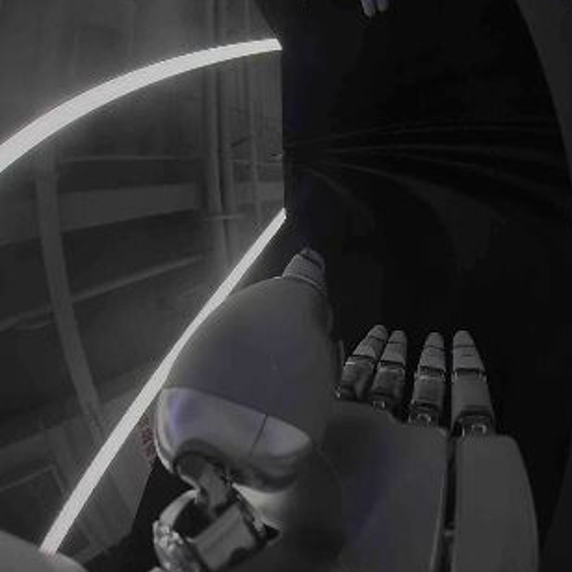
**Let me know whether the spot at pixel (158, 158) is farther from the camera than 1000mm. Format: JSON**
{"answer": true}

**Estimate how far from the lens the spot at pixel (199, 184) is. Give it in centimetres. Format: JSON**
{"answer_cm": 229.4}

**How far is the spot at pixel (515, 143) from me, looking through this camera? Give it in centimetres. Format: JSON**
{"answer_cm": 57.2}

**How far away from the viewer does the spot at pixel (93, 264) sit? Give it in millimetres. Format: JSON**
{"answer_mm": 1867}

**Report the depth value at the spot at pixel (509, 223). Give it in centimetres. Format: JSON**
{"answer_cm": 54.7}

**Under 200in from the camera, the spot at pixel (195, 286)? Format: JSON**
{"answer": true}

